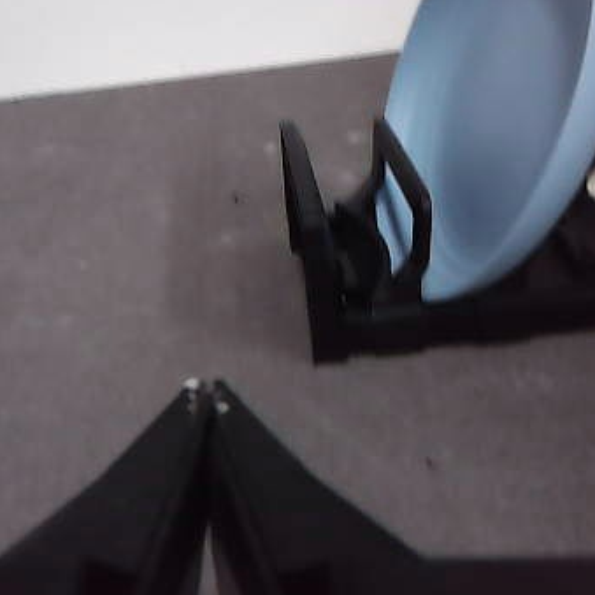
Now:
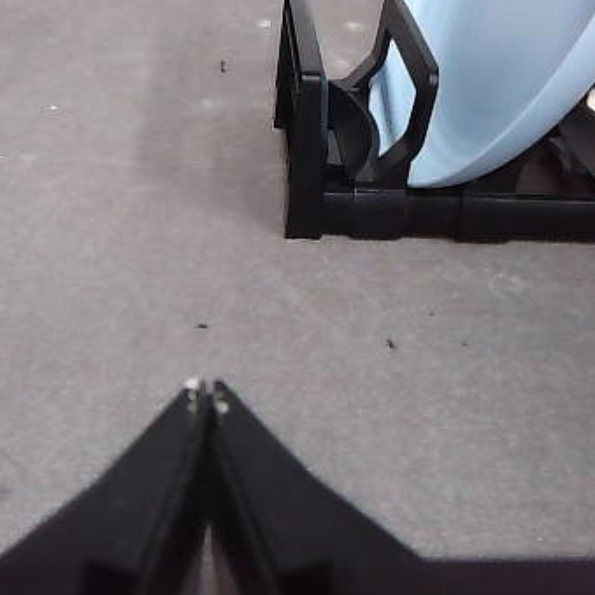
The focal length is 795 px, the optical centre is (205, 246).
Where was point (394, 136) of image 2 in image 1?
[404, 251]
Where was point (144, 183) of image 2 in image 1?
[175, 328]
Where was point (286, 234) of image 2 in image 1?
[315, 361]
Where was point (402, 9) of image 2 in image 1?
[390, 137]
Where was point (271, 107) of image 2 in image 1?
[285, 233]
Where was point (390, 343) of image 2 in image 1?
[428, 462]
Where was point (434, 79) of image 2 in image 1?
[427, 204]
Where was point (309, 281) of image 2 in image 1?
[343, 408]
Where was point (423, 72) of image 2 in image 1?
[416, 198]
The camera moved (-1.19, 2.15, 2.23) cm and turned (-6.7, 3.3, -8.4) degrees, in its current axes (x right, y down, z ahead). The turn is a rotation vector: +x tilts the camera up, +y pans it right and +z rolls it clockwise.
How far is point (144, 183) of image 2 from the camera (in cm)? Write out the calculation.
Match in image 1: (175, 328)
Lens distortion: small
Without the rotation = (175, 328) rotated by (6.7, -3.3, 8.4) degrees = (124, 227)
Disparity in y = 227 - 183 = 44 px
Pixels from centre = 227 - 246 = -19 px
Depth = (focal length · move down - pixels from centre · move ahead) / disparity = (795 · 2.15 - (-19) · 2.23) / 44 = (1709.25 - (-42.37)) / 44 = 1751.62 / 44 = 39.8 cm
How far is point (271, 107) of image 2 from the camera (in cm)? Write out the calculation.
Match in image 1: (285, 233)
Lens distortion: small
Without the rotation = (285, 233) rotated by (6.7, -3.3, 8.4) degrees = (247, 149)
Disparity in y = 149 - 107 = 42 px
Pixels from centre = 149 - 246 = -97 px
Depth = (focal length · move down - pixels from centre · move ahead) / disparity = (795 · 2.15 - (-97) · 2.23) / 42 = (1709.25 - (-216.31)) / 42 = 1925.56 / 42 = 45.8 cm
